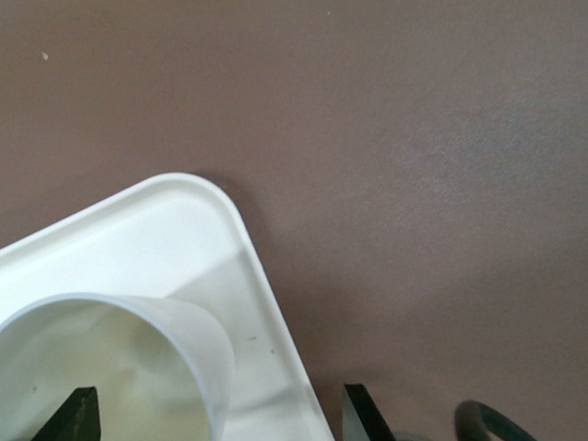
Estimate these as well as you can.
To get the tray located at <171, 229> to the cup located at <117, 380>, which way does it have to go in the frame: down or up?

down

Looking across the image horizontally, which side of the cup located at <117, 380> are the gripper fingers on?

right

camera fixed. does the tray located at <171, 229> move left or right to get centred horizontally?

right

